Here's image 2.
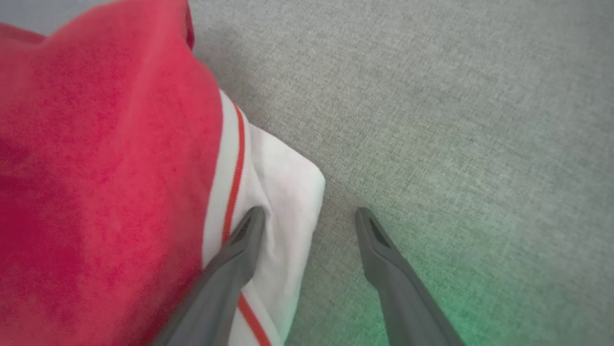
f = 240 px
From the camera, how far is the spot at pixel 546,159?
0.096 meters.
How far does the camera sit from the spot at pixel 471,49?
0.118 meters.
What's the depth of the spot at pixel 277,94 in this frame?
0.122 meters.
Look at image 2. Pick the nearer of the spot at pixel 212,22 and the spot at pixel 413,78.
The spot at pixel 413,78.
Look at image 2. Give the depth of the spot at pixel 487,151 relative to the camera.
0.100 meters.
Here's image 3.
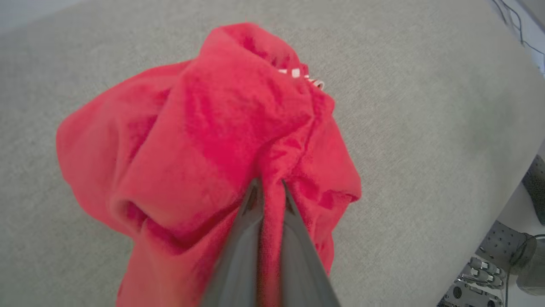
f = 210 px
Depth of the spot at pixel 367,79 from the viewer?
0.231 meters.
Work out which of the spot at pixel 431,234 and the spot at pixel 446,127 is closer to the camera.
The spot at pixel 431,234.
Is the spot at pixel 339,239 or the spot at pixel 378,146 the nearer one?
The spot at pixel 339,239.
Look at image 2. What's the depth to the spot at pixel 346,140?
0.110 meters.
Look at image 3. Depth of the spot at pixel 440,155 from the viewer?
0.232 meters.
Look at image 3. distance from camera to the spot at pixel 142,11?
0.211 meters.
